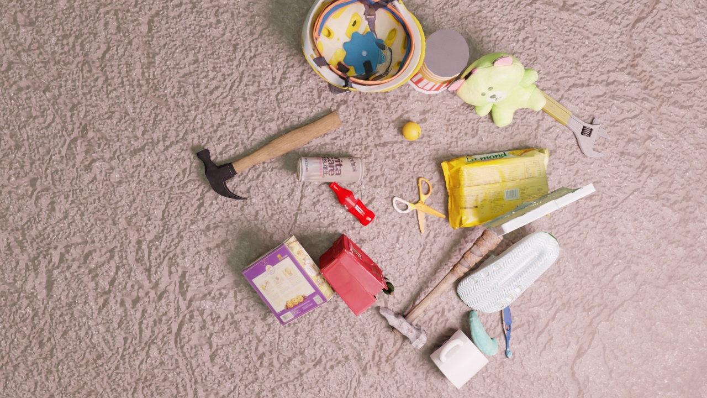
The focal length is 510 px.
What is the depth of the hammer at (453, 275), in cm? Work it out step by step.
Edges: (496, 232), (409, 325)
Actual size across the view ≈ 27.6 cm
Size in pixels = √((496 - 409)² + (325 - 232)²) = 127 px
Distance = focal length × actual size / size in pixels = 510 × 27.6 / 127 = 110.8 cm
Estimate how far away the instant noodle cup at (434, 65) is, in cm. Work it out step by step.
Edges: (454, 30), (428, 94)
Actual size across the view ≈ 14.3 cm
Size in pixels = √((454 - 428)² + (94 - 30)²) = 69 px
Distance = focal length × actual size / size in pixels = 510 × 14.3 / 69 = 105.7 cm
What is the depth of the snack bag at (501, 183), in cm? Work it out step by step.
Edges: (447, 194), (547, 181)
Actual size across the view ≈ 22.1 cm
Size in pixels = √((547 - 447)² + (194 - 181)²) = 101 px
Distance = focal length × actual size / size in pixels = 510 × 22.1 / 101 = 111.6 cm
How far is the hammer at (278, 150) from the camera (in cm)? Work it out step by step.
Edges: (203, 163), (341, 123)
Actual size across the view ≈ 30.6 cm
Size in pixels = √((341 - 203)² + (163 - 123)²) = 144 px
Distance = focal length × actual size / size in pixels = 510 × 30.6 / 144 = 108.4 cm
